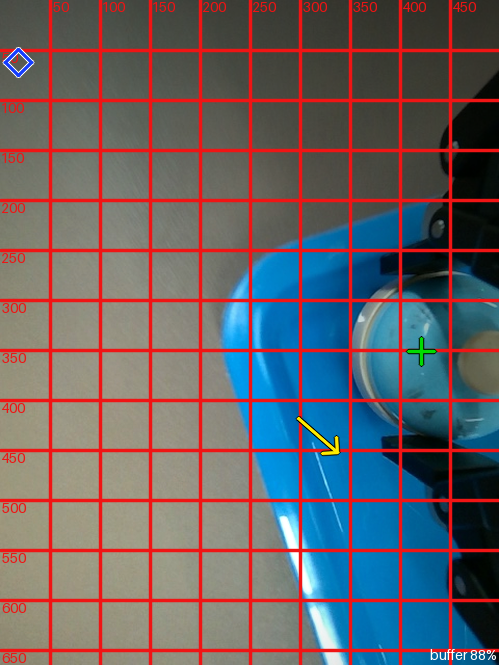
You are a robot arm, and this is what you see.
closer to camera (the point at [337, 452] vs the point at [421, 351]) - the point at [421, 351]
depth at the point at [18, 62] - 7.0 inches
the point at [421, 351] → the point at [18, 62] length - 8.2 inches
